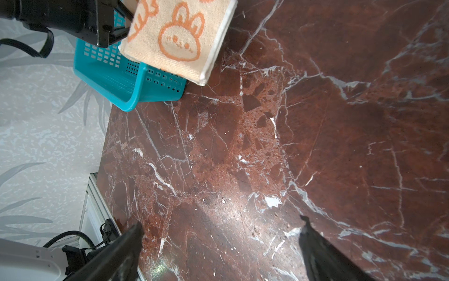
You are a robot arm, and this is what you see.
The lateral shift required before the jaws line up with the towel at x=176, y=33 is 5.2 centimeters to the left.
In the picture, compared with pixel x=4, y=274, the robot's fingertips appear higher.
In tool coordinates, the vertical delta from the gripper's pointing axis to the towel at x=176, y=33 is 11.2 centimeters up.
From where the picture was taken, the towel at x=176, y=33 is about 20.7 centimeters away.
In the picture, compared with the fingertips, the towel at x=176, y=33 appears higher.
